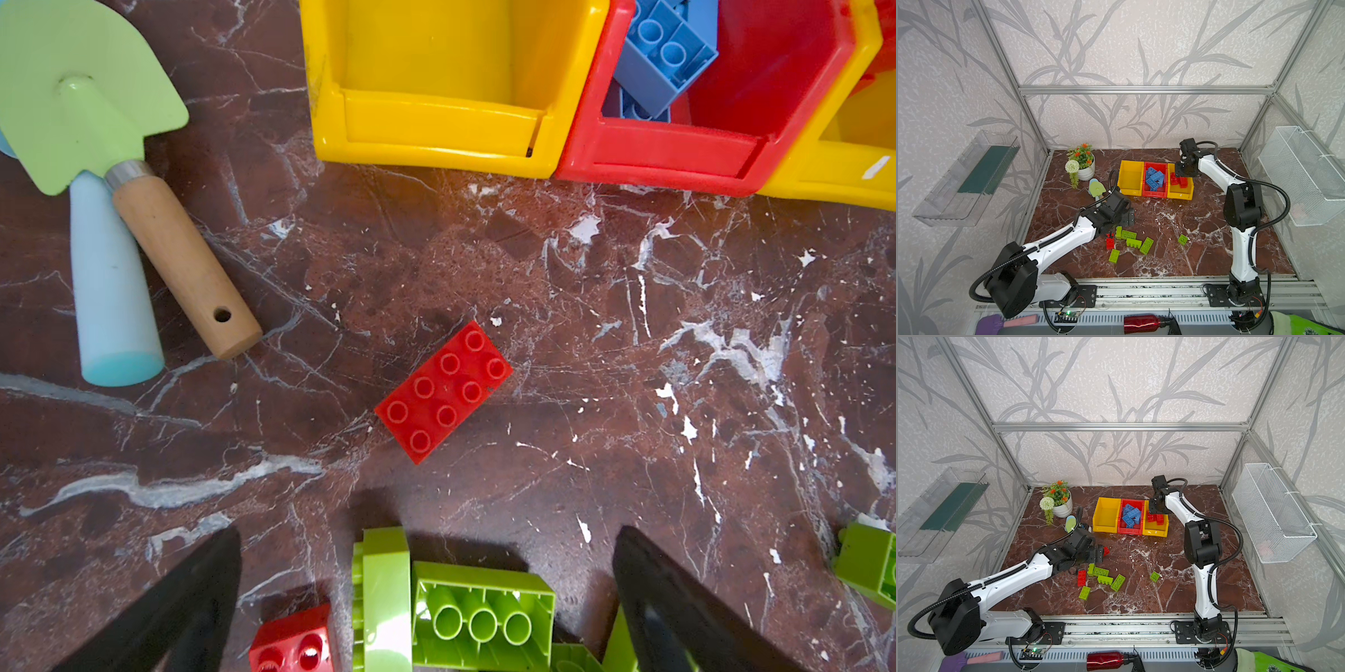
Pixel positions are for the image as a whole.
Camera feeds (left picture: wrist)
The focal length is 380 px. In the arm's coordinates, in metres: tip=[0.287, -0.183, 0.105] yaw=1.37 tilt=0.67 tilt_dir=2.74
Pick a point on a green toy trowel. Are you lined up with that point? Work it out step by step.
Green toy trowel: pixel (83, 100)
Going straight down, the gripper lands at: (393, 483)
Offset right in the picture: about -0.140 m
Offset up in the picture: about 0.159 m
Picture right, in the arm's axes = (cos(yaw), sin(yaw)) = (cos(1.37), sin(1.37)) = (0.199, 0.980)
Picture up, in the arm's axes = (-sin(yaw), cos(yaw)) = (-0.980, 0.199)
Move = offset right * picture right + offset up * picture up = -0.140 * (0.199, 0.980) + 0.159 * (-0.980, 0.199) = (-0.184, -0.106) m
Goal = tip + move = (0.287, -0.183) + (-0.184, -0.106) = (0.103, -0.289) m
Distance to move = sqrt((-0.184)^2 + (-0.106)^2) = 0.212 m
Lined up (within 0.02 m)? 0.212 >= 0.02, so no
